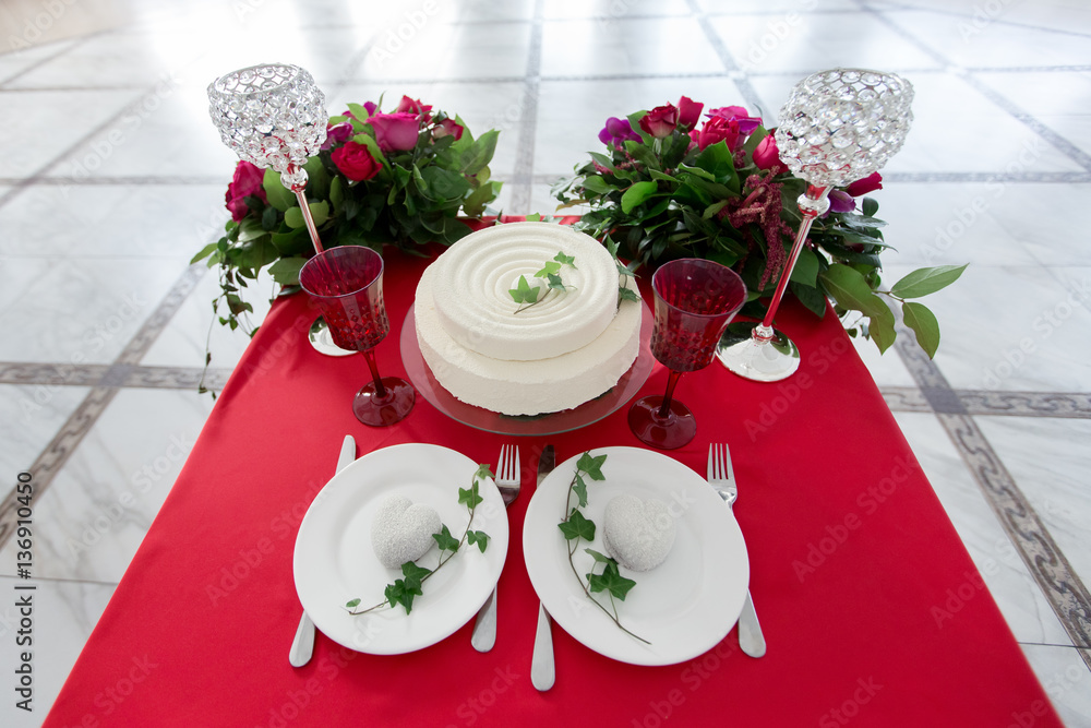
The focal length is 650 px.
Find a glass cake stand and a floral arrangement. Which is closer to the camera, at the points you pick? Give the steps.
Glass cake stand: pixel (526, 421), depth ~ 73.8 cm
Floral arrangement: pixel (743, 217), depth ~ 83.6 cm
Comparison: 73.8 < 83.6
Closer to the camera: glass cake stand
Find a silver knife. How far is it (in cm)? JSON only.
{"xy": [543, 622], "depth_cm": 61.8}
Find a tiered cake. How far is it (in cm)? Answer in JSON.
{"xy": [531, 336], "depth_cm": 69.1}
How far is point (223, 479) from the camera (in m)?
0.750
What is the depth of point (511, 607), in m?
0.641
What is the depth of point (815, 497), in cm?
72.6
